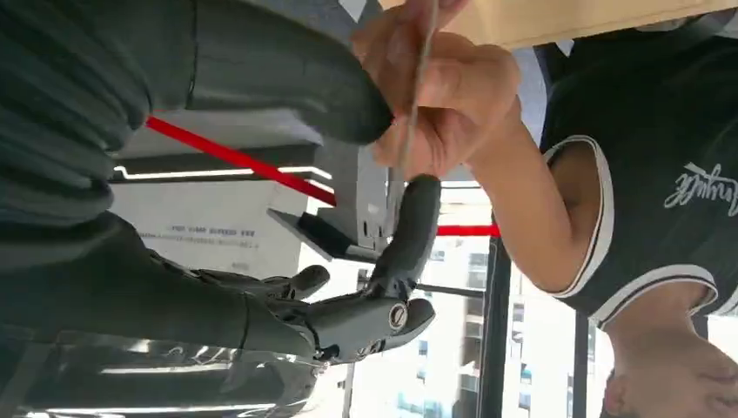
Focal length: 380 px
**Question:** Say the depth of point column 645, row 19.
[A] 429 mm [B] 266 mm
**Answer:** A

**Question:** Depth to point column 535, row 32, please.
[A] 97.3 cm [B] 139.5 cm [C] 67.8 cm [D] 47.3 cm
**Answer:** D

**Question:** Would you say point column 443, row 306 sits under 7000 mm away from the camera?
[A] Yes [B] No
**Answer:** A

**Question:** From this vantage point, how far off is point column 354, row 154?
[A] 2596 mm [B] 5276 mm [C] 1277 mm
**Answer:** C

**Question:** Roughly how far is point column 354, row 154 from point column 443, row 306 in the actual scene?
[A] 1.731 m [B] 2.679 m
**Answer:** B

